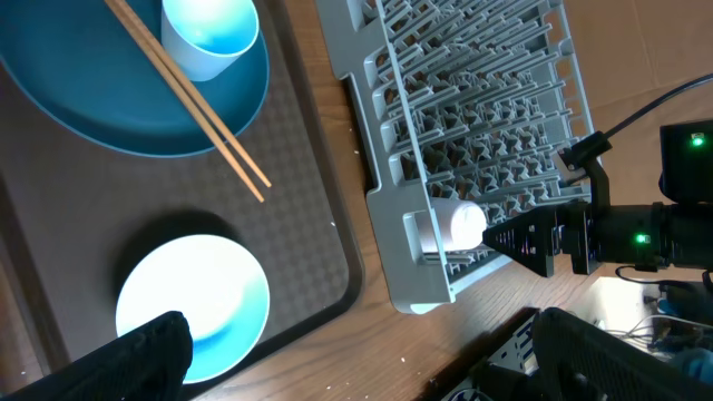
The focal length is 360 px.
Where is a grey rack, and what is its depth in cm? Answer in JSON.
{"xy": [479, 137], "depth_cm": 60.4}
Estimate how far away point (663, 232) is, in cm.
30.0
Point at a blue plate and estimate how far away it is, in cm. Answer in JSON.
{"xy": [75, 61], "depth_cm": 30.6}
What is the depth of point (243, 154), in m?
0.323
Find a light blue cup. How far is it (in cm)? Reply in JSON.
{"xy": [208, 27], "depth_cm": 34.4}
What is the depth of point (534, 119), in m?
0.674
